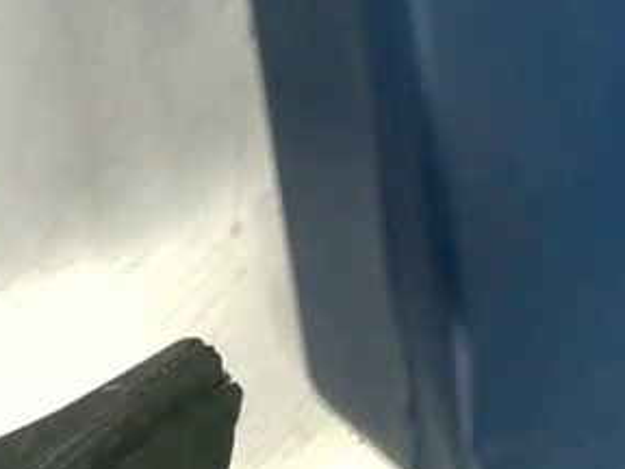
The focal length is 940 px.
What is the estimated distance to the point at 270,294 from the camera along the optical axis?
23.3 cm

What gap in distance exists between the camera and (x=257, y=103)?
22.1cm

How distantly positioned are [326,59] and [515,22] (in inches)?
1.44

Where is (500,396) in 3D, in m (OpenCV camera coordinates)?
(0.037, 0.031, 0.179)

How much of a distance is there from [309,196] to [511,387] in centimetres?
6.1

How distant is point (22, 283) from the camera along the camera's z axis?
0.209 m

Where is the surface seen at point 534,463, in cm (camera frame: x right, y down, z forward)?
(4.5, 4.7, 18.6)

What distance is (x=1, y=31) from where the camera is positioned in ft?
0.647

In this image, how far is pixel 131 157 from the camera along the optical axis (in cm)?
21.3

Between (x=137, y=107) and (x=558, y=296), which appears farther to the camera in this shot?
(x=137, y=107)

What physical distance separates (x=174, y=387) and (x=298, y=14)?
0.296 ft

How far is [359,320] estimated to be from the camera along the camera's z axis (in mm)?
196

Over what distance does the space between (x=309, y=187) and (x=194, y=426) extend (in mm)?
85

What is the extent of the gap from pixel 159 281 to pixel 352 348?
48mm

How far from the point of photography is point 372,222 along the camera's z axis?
177mm

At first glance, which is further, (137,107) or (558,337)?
(137,107)

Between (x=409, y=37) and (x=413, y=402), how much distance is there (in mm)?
70

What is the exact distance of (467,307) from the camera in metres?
0.172

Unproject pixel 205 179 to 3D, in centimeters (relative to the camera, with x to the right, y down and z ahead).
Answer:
(-2.3, -1.2, 22.0)

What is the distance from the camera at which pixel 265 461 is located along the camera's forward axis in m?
0.243

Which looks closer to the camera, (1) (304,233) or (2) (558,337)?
(2) (558,337)
